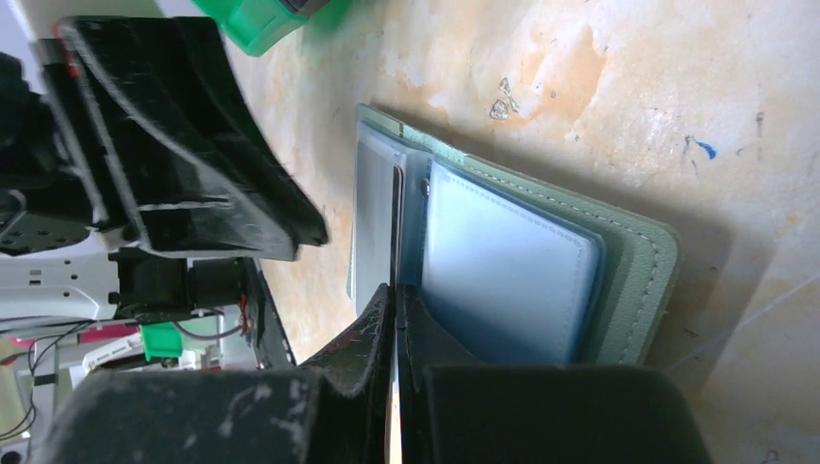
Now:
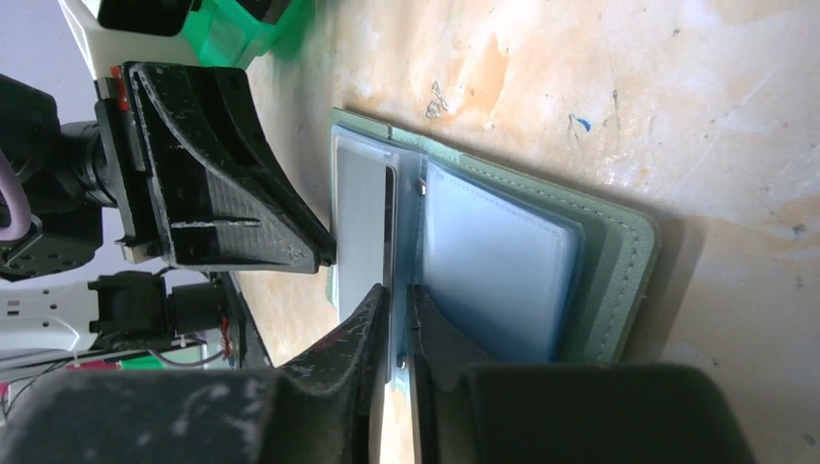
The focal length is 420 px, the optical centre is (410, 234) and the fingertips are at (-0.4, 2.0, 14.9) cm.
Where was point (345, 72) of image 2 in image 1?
[393, 56]
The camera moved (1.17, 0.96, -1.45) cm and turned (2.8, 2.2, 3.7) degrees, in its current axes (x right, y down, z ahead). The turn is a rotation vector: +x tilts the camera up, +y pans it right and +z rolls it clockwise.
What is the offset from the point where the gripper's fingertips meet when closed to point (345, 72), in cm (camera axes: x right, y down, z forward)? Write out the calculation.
Same point in image 1: (393, 56)
Lens distortion: small
Without the rotation = (393, 56) rotated by (-2.8, -2.2, -3.7) degrees = (367, 81)
Shift in x = 367 − 345 = 22 px
Pixels from centre = 367 − 410 = -43 px
Depth = (focal length × move right − pixels from centre × move ahead) / shift = (420 × 1.17 − (-43) × (-1.45)) / 22 = (491.4 − 62.35) / 22 = 429.05 / 22 = 19.5 cm
Right of the camera = (x − centre x) × depth / focal length = (345 − 410) × 19.5 / 420 = -3.0 cm
Down from the camera = (y − centre y) × depth / focal length = (72 − 234) × 19.5 / 420 = -7.5 cm
From the fingertips = (right, down, depth) − fingertips = (-3.0, -7.5, 19.5) − (-0.4, 2.0, 14.9) = (-2.6, -9.5, 4.6) cm
Between the fingers? no
